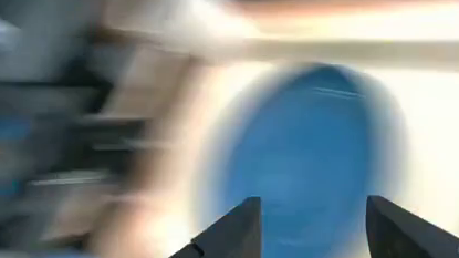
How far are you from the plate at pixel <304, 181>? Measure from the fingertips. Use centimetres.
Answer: It's 27.2 cm.
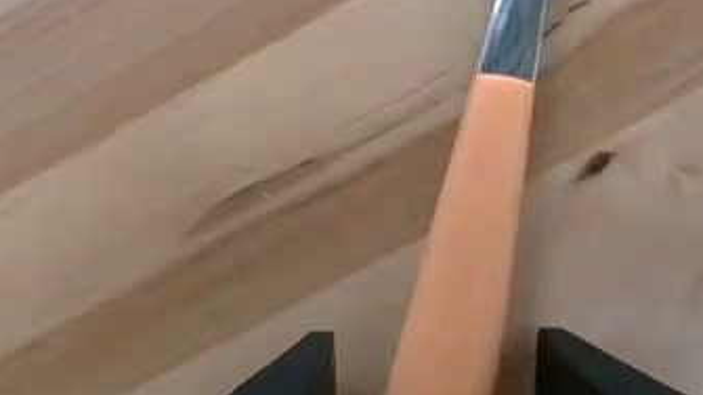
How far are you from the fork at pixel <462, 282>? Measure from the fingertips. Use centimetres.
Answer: It's 1.3 cm.
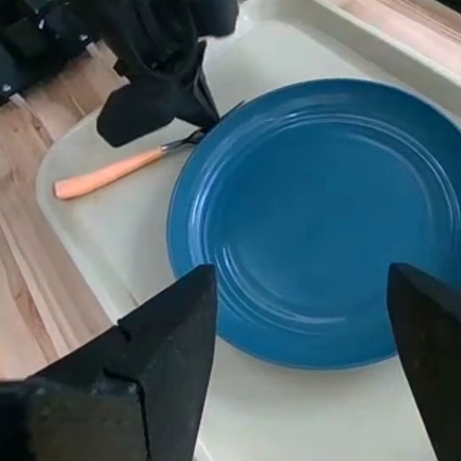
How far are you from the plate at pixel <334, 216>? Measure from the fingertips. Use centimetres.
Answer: It's 27.2 cm.
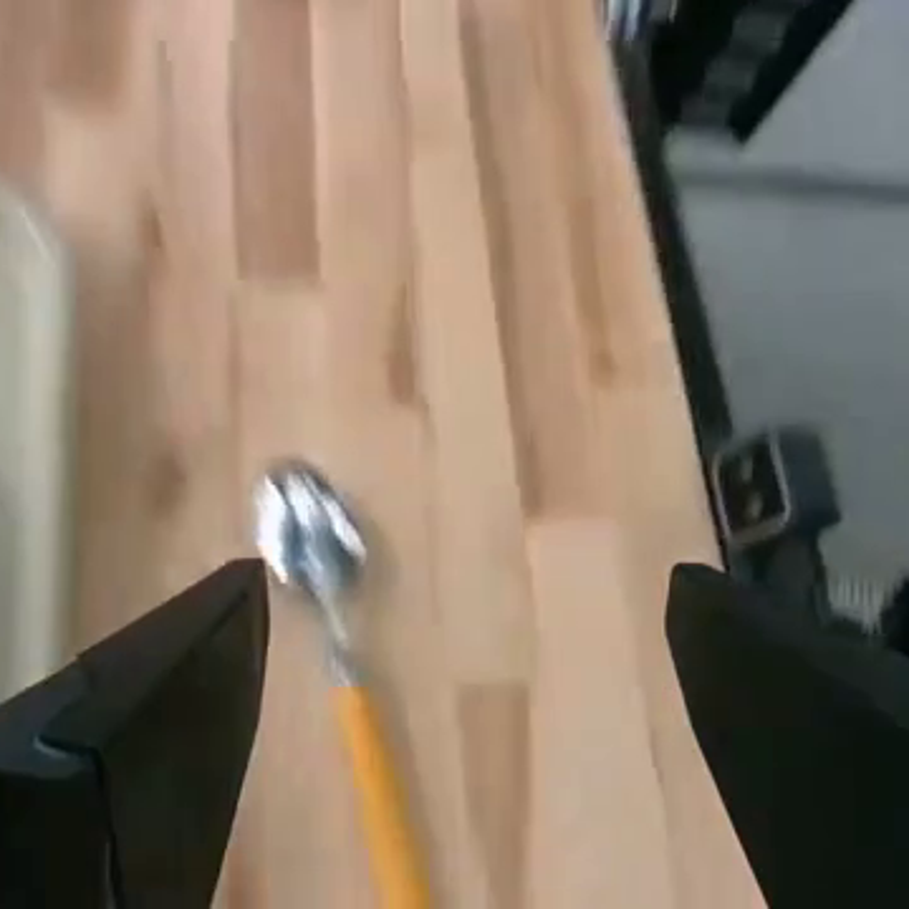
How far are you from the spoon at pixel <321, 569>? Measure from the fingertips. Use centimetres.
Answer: It's 24.3 cm.
